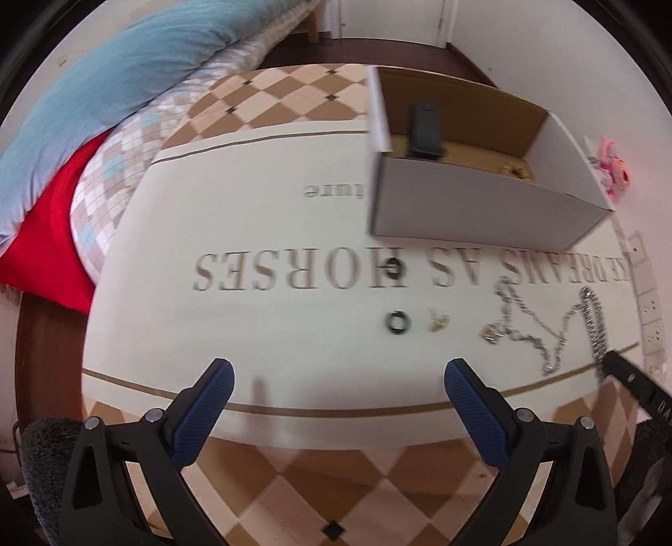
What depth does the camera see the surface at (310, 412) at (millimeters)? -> It's about 132 mm away.
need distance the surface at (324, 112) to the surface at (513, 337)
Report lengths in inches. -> roughly 10.5 in
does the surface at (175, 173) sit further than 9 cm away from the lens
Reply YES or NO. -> YES
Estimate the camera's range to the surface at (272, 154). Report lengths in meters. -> Estimated at 0.202 m.
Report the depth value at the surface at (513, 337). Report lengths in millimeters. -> Depth: 142 mm.
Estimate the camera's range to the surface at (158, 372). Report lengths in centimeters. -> Estimated at 13.9 cm.
